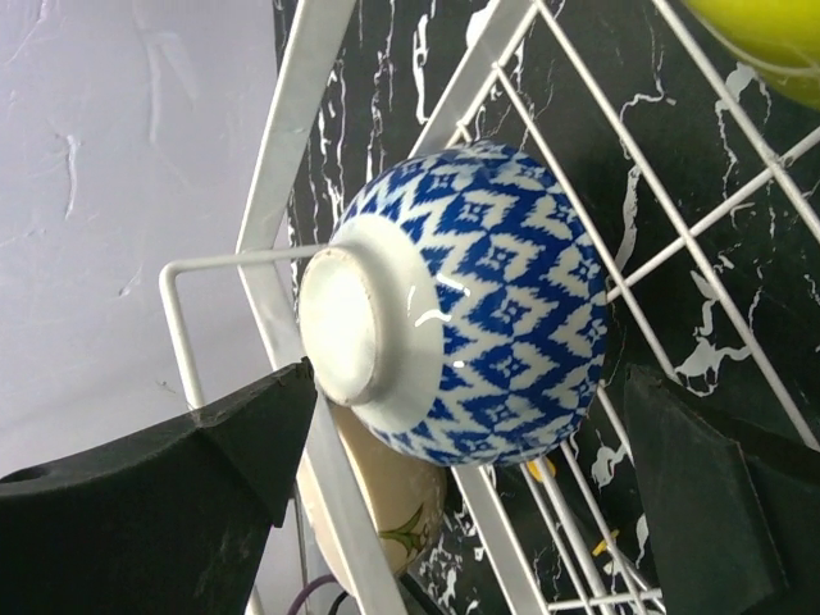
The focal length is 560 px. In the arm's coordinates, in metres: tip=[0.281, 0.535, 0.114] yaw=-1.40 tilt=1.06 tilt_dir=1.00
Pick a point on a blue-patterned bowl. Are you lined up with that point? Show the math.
Blue-patterned bowl: pixel (454, 300)
Spot straight below the gripper: (480, 374)
Gap right in the image ≈ -0.007 m
Gap up in the image ≈ 0.020 m
Image right, in the arm's axes = (cos(yaw), sin(yaw)) = (cos(-1.40), sin(-1.40)) = (0.170, -0.985)
Image up, in the arm's axes = (-sin(yaw), cos(yaw)) = (0.985, 0.170)
Move = gap right × image right + gap up × image up = -0.007 × (0.170, -0.985) + 0.020 × (0.985, 0.170) = (0.019, 0.010) m
New position = tip + move = (0.281, 0.535) + (0.019, 0.010) = (0.300, 0.545) m
Length of the move = √(0.019² + 0.010²) = 0.021 m
Lined up (within 0.02 m)? 0.021 ≥ 0.02, so no
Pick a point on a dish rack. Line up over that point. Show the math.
Dish rack: pixel (442, 127)
Spot straight below the gripper: (480, 374)
Gap right in the image ≈ -0.061 m
Gap up in the image ≈ 0.069 m
Image right, in the arm's axes = (cos(yaw), sin(yaw)) = (cos(-1.40), sin(-1.40)) = (0.170, -0.985)
Image up, in the arm's axes = (-sin(yaw), cos(yaw)) = (0.985, 0.170)
Move = gap right × image right + gap up × image up = -0.061 × (0.170, -0.985) + 0.069 × (0.985, 0.170) = (0.058, 0.072) m
New position = tip + move = (0.281, 0.535) + (0.058, 0.072) = (0.339, 0.607) m
Length of the move = √(0.058² + 0.072²) = 0.092 m
Already lined up (within 0.02 m)? 0.092 ≥ 0.02, so no
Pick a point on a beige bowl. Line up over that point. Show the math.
Beige bowl: pixel (400, 481)
Spot straight below the gripper: (480, 374)
Gap right in the image ≈ -0.128 m
Gap up in the image ≈ -0.107 m
Image right, in the arm's axes = (cos(yaw), sin(yaw)) = (cos(-1.40), sin(-1.40)) = (0.170, -0.985)
Image up, in the arm's axes = (-sin(yaw), cos(yaw)) = (0.985, 0.170)
Move = gap right × image right + gap up × image up = -0.128 × (0.170, -0.985) + (-0.107) × (0.985, 0.170) = (-0.127, 0.108) m
New position = tip + move = (0.281, 0.535) + (-0.127, 0.108) = (0.154, 0.643) m
Length of the move = √((-0.127)² + 0.108²) = 0.167 m
Already lined up (within 0.02 m)? 0.167 ≥ 0.02, so no
